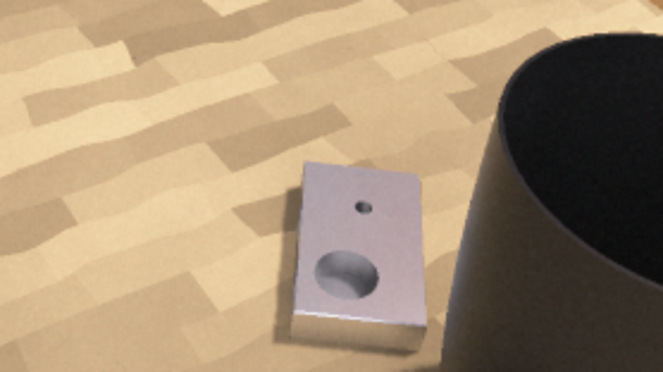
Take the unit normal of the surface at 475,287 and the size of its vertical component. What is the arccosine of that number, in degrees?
88 degrees.
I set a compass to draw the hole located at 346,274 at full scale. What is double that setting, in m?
0.020 metres.
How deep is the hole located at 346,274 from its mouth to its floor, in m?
0.011 metres.
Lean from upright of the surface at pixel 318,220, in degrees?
90 degrees.
